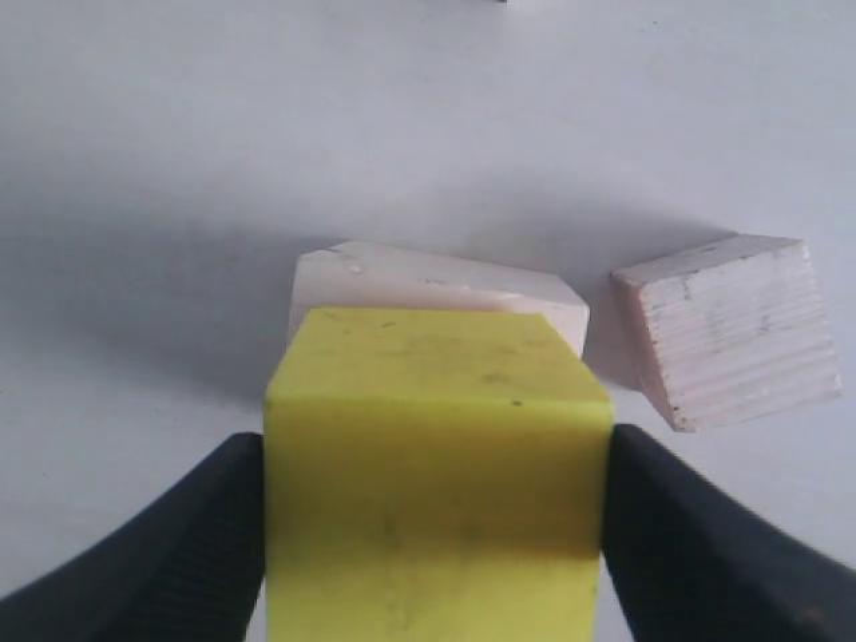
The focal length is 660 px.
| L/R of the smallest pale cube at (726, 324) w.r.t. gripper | Right. |
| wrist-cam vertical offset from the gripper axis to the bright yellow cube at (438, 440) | Up: 15mm. |
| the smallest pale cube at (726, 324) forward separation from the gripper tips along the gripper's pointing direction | 83mm. |
